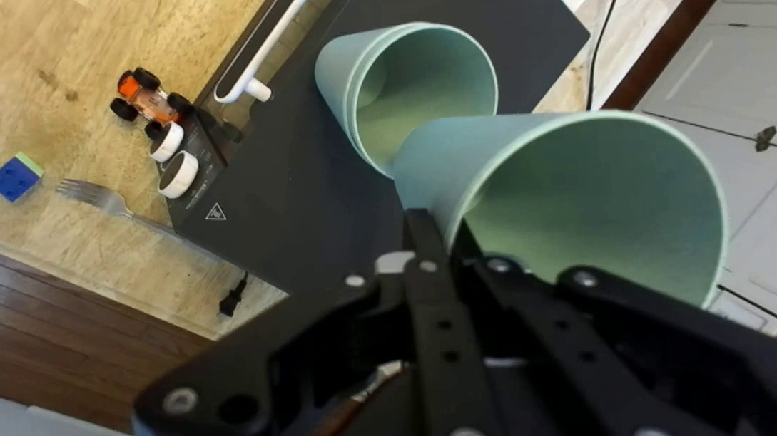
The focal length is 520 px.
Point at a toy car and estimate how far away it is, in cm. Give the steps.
Pixel: (145, 100)
Endpoints: (117, 82), (172, 122)
Apparent size = √((172 − 117)² + (122 − 82)²) = 68 px
Real size ≈ 7.0 cm
Distance from the camera = focal length × real size ÷ apparent size = 520 × 7.0 ÷ 68 = 53.5 cm
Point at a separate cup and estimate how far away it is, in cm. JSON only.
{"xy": [579, 189], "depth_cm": 19.2}
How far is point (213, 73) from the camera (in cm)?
56.0
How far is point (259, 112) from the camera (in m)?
0.420
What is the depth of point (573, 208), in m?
0.196
